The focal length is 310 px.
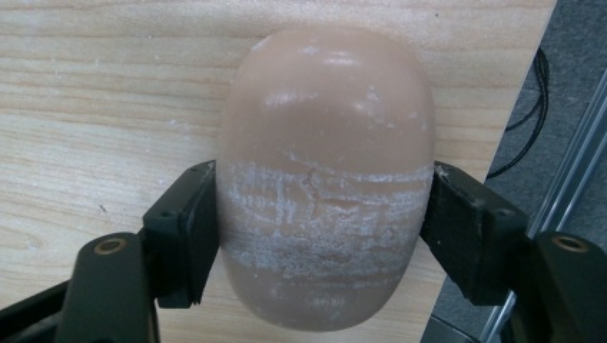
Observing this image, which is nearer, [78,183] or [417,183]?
[417,183]

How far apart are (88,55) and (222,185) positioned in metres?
0.06

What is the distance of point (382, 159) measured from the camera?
0.232ft

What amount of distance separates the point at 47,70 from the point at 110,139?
0.03 metres

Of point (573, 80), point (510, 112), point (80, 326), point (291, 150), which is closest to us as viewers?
point (80, 326)

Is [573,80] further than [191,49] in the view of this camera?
Yes

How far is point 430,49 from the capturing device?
0.285 feet

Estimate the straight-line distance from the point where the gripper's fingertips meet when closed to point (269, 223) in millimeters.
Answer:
41

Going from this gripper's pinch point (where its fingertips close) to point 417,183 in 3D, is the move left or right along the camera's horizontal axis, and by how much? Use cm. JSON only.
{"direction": "right", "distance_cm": 1.9}

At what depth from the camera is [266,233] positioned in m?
0.08

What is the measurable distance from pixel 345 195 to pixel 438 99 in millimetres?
45

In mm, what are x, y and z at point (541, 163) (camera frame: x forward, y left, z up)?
(782, -605, 19)

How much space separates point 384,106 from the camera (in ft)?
0.22

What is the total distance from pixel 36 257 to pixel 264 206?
104mm

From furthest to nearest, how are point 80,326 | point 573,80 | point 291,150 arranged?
point 573,80 → point 291,150 → point 80,326

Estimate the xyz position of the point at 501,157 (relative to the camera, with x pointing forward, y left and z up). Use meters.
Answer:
(0.778, -0.500, 0.033)

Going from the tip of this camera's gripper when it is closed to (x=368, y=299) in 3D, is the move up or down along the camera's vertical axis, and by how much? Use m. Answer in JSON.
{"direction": "down", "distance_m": 0.027}

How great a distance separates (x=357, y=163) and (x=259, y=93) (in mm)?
27

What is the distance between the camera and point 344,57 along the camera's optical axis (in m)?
0.07

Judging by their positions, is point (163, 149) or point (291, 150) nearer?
point (291, 150)

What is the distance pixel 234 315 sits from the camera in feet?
0.41

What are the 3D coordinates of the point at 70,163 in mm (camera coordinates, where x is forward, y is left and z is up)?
(103, 77, 3)

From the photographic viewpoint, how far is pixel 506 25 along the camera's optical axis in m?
0.08

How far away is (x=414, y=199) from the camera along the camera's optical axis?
0.08m

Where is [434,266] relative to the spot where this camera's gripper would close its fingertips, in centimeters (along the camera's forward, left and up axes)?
(0.2, -4.0, -2.9)

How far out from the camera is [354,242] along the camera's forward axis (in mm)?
76

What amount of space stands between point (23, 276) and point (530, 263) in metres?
0.17
